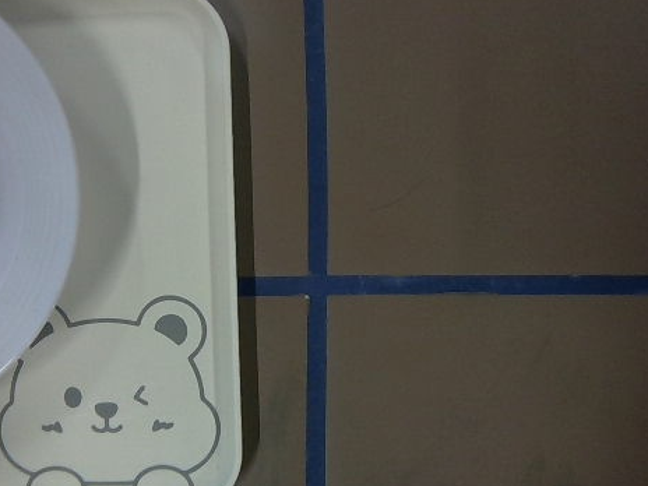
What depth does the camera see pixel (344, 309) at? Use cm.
Somewhere near 32.6 cm.

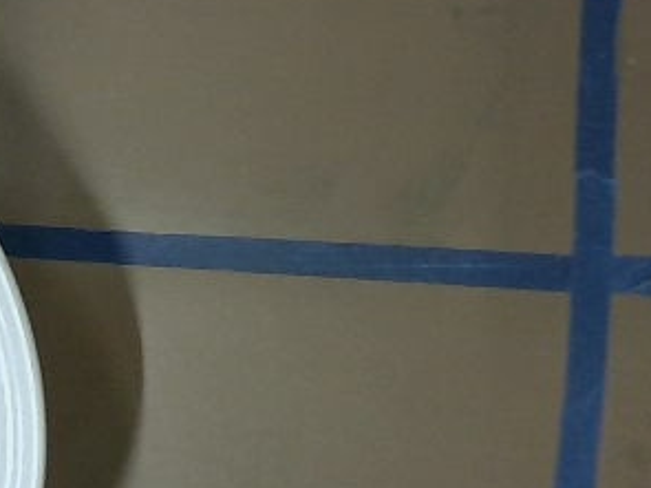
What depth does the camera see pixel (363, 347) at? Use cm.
Somewhere near 28.7 cm.

